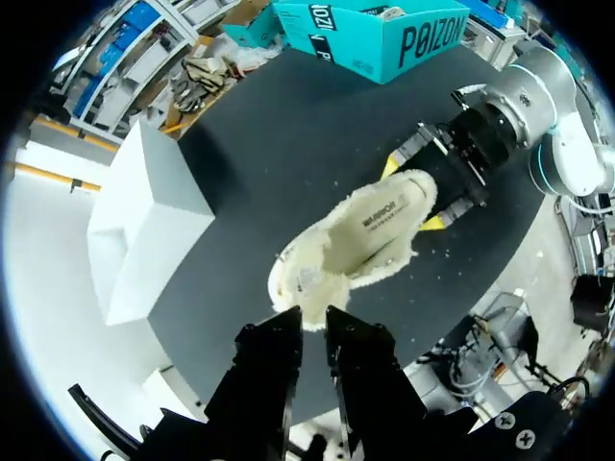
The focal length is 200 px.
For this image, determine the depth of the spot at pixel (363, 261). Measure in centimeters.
26 cm.

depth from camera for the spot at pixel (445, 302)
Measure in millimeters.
247 mm.

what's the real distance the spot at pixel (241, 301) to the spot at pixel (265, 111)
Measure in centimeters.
36 cm.

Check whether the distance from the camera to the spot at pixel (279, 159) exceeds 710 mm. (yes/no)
No.

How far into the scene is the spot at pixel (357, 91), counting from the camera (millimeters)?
304 mm.

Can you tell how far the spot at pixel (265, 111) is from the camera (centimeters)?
34 cm.

